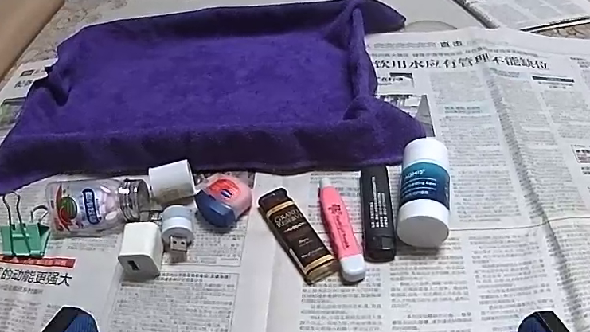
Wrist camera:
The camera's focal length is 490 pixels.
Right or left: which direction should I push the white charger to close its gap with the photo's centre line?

Right.

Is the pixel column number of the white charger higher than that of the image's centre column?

No.

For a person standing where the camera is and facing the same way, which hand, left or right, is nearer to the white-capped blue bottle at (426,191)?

Right.

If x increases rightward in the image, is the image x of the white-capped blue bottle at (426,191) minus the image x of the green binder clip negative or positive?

Positive.

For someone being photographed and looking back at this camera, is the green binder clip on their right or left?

Right.

